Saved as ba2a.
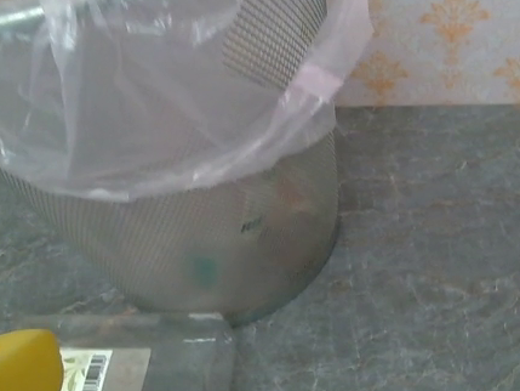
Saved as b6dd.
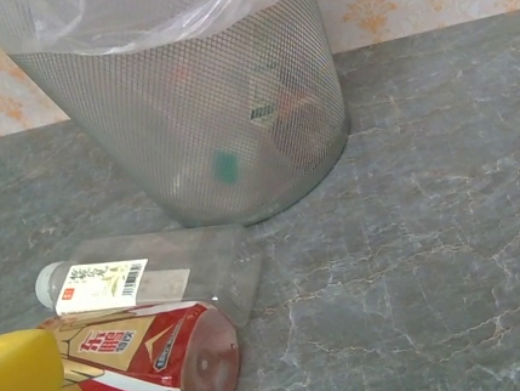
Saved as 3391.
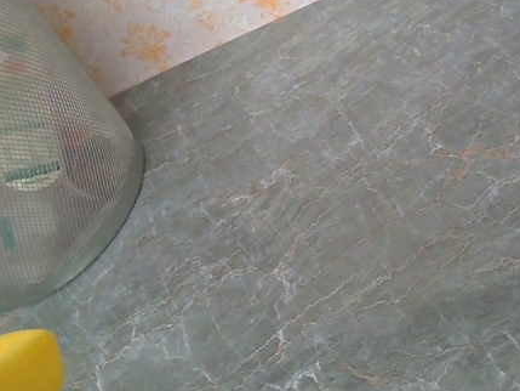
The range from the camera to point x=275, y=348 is 30 cm.
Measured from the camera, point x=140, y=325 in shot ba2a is 39 cm away.
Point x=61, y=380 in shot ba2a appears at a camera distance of 10 cm.
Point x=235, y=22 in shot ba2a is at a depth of 18 cm.
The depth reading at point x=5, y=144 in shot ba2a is 19 cm.
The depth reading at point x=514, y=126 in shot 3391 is 31 cm.
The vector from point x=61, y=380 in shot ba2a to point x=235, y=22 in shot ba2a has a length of 14 cm.
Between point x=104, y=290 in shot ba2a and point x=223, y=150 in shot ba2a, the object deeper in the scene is point x=104, y=290 in shot ba2a.
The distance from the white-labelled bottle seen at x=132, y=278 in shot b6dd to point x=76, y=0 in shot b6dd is 20 cm.
